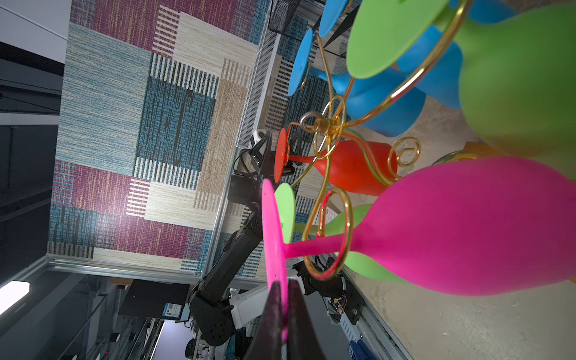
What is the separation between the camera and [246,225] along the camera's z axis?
507mm

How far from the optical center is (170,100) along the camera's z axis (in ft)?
2.282

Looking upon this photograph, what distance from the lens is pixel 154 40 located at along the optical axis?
2.135 feet

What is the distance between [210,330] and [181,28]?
0.820 meters

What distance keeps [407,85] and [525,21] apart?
0.072 metres

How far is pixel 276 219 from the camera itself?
9.7 cm

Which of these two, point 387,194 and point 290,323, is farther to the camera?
point 387,194

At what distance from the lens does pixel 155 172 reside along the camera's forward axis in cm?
73.1

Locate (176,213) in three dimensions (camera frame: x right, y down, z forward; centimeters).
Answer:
(-41.5, 12.9, 77.8)

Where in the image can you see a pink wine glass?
(467,224)

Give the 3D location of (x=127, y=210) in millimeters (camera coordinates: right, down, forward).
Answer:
(-570, 112, 736)

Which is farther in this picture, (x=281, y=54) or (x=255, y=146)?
(x=281, y=54)

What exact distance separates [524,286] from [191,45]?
858mm

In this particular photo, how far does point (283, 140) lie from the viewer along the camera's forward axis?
0.288 m

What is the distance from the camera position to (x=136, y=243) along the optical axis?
2.517ft

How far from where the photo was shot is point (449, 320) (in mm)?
338

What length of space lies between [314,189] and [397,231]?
0.781 metres

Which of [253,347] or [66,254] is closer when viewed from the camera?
[253,347]
